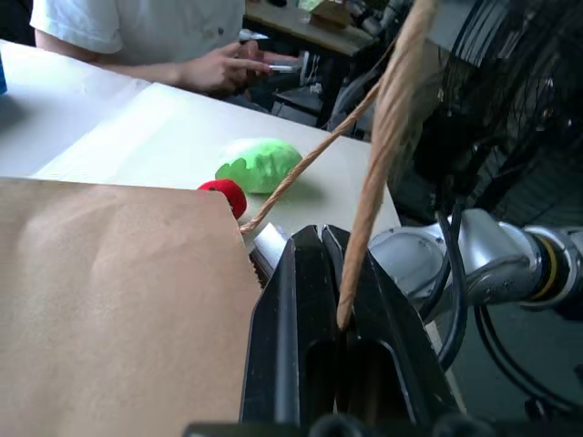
Does the camera see the point at column 424, row 273 from a shorter distance than the point at column 61, row 342?
Answer:
No.
Now find how far the point at column 130, row 206 is from the point at column 230, row 178. A rough figure will do. Tell me briefly.
Answer:
It comes to 19 cm.
What's farther from the viewpoint: the point at column 230, row 178 or the point at column 540, row 238? Tell me briefly.
Answer:
the point at column 230, row 178
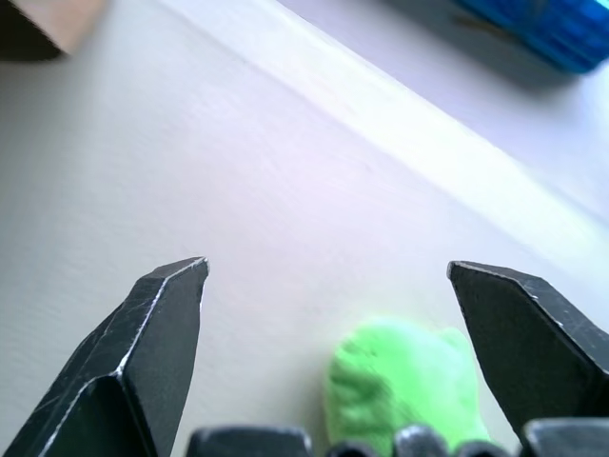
Does the camera see the point at column 508, row 370 from a shorter distance than the point at column 283, row 173?
Answer:
Yes.
Now find how far the point at column 580, row 361 is from the point at column 304, row 117. A rough figure will do. Tell me briefly.
Answer:
It comes to 18 cm.
What's farther from the viewpoint: the point at column 580, row 361 or the point at column 304, row 117? Tell me briefly.
Answer:
the point at column 304, row 117
